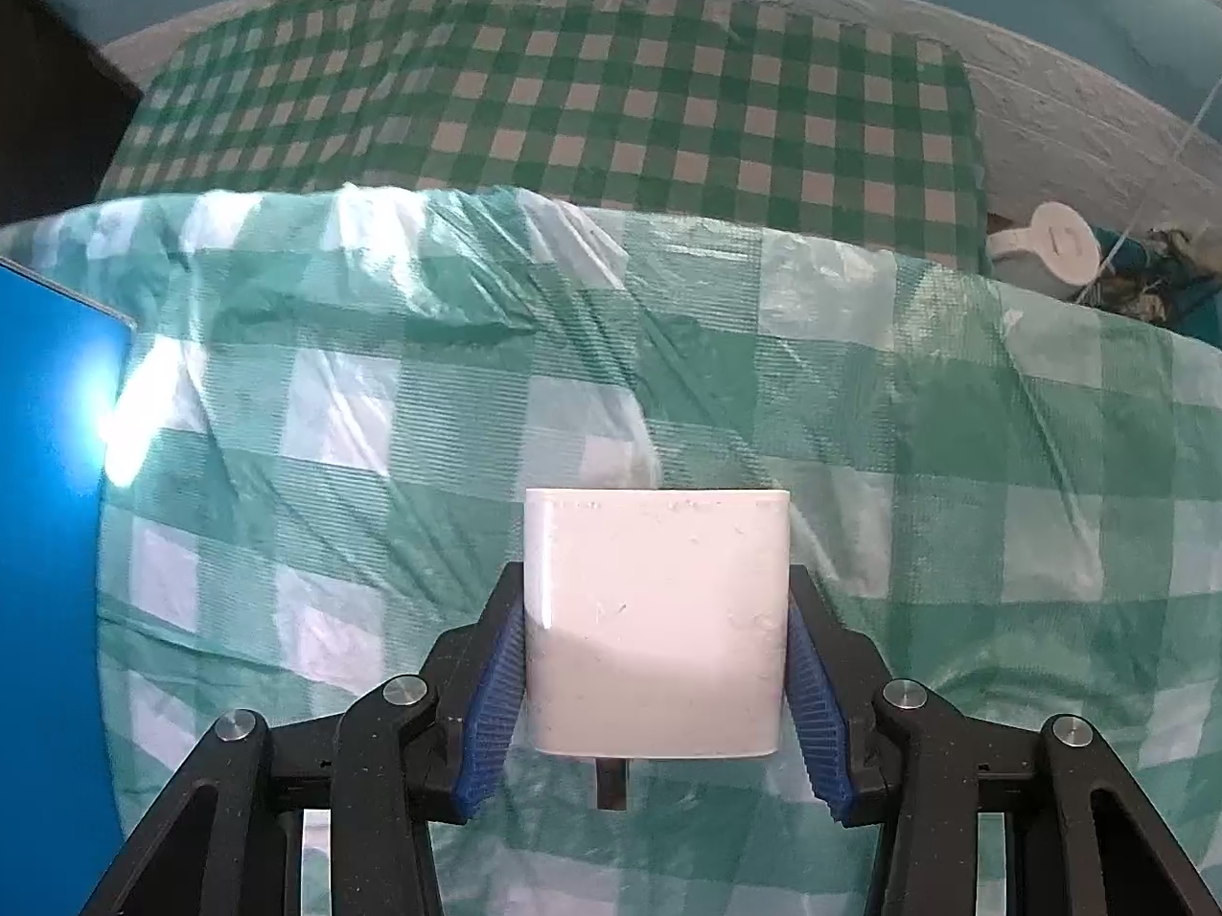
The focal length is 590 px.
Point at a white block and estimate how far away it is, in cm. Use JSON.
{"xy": [656, 597], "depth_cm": 9.9}
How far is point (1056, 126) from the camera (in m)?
0.571
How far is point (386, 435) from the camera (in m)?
0.135
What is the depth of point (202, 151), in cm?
54.5
